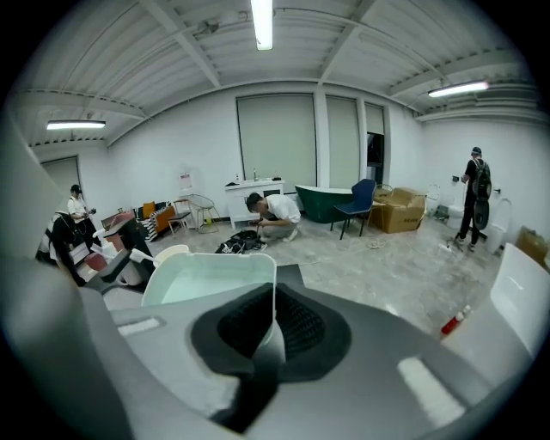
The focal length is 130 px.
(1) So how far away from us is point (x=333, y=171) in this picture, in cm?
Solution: 262.6
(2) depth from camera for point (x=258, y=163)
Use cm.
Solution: 254.2
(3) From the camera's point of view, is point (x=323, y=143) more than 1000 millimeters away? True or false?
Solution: true
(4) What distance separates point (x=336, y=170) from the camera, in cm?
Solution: 262.1
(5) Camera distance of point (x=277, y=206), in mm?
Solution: 1487
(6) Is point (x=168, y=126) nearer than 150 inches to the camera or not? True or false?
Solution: true
